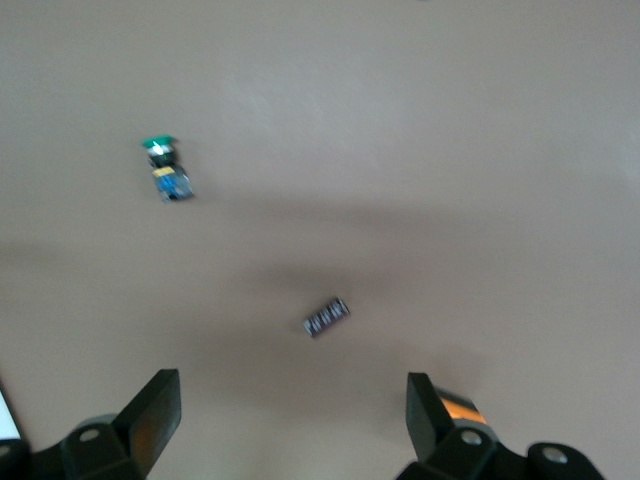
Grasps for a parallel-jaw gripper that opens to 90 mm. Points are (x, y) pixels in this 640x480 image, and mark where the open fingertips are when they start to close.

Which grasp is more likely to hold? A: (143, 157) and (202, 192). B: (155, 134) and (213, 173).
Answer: A

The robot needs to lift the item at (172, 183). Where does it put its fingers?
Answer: [[151, 173], [189, 163]]

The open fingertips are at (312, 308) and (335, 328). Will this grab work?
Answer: Yes

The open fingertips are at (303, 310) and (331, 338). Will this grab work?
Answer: Yes

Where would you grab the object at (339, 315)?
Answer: [[316, 302], [337, 329]]

